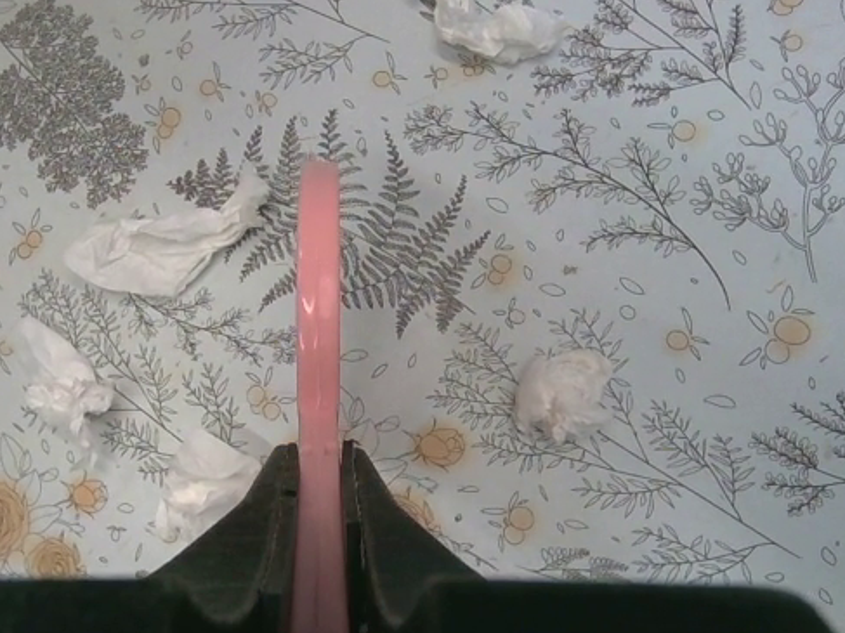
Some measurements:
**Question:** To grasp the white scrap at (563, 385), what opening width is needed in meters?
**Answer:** approx. 0.032 m

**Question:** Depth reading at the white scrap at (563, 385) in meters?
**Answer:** approx. 0.262 m

